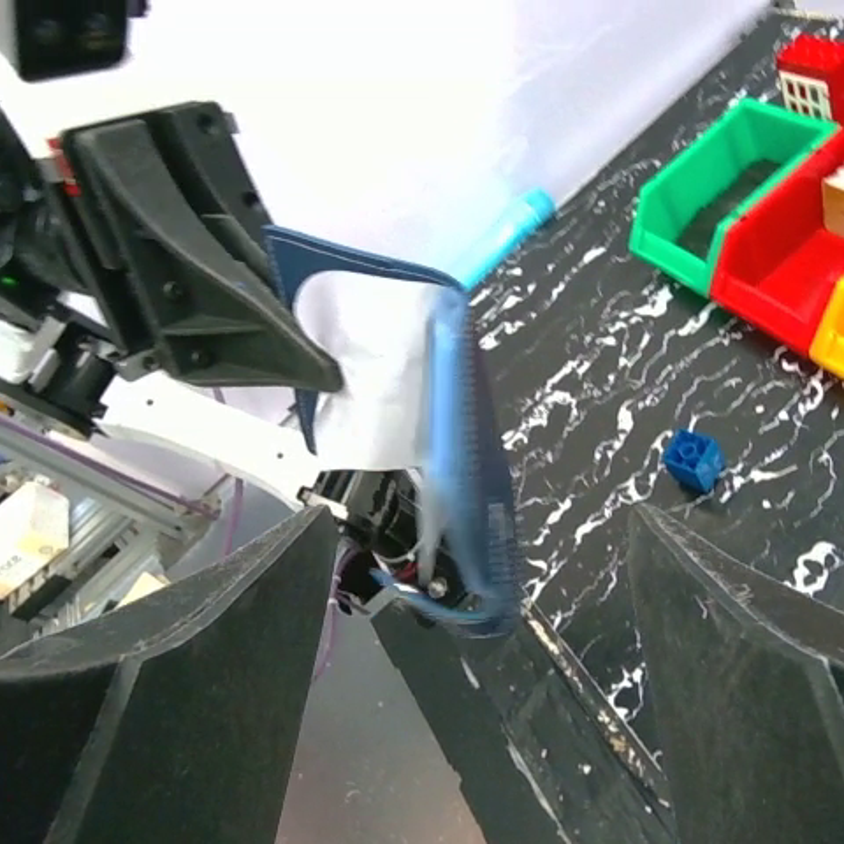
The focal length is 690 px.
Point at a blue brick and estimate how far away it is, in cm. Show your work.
Location: (693, 458)
Edge pixels: (668, 447), (720, 473)
Apparent size = sqrt((720 - 668)^2 + (473 - 447)^2) = 58 px
Real size ≈ 4.8 cm
Depth = focal length * real size / apparent size = 690 * 4.8 / 58 = 57.1 cm
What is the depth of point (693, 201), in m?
0.720
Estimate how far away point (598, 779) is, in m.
0.506
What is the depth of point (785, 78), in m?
0.632
